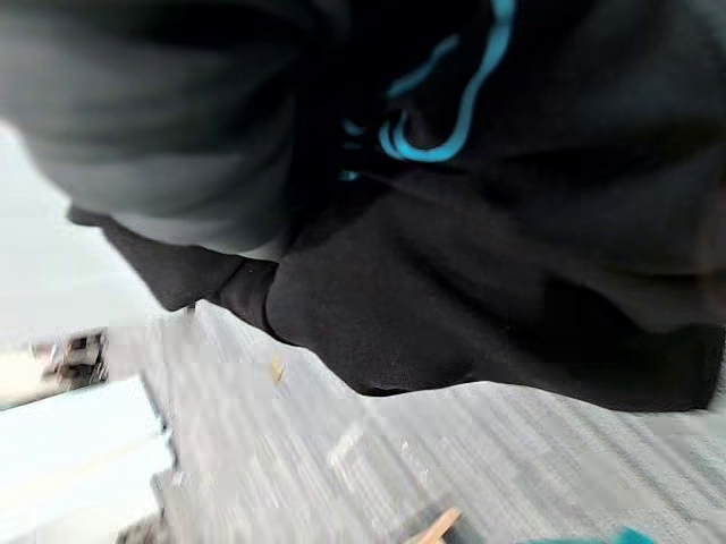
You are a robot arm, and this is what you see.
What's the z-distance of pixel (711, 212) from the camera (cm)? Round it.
10
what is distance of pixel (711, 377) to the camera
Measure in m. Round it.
0.14
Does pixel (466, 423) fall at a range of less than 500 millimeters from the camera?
nope
